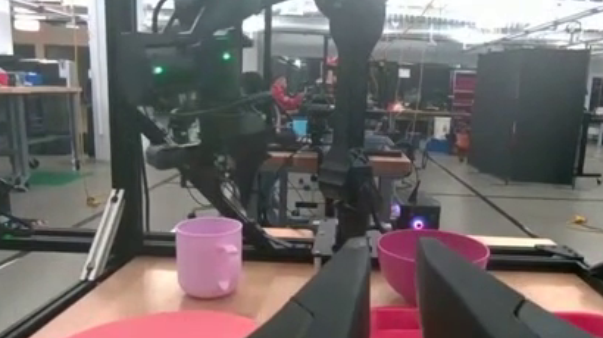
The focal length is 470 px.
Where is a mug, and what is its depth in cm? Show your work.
Position in the image: (209, 259)
Edges: (208, 216), (208, 297)
Size in the image = 297 - 216 = 81 px
Physical size ≈ 11.4 cm
Depth = focal length · physical size / size in the image = 470 · 11.4 / 81 = 66.1 cm
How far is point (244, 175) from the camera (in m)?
0.662
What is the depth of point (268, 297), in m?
0.642
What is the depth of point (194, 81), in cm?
54.9
